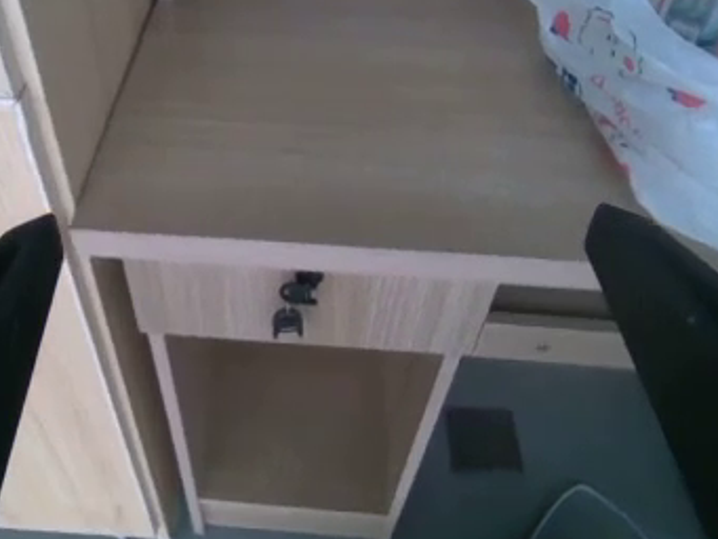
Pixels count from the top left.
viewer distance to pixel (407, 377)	82.9 centimetres.
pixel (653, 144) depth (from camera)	49.8 centimetres.
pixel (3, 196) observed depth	44.1 centimetres.
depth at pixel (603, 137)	58.5 centimetres.
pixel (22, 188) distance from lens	43.4 centimetres.
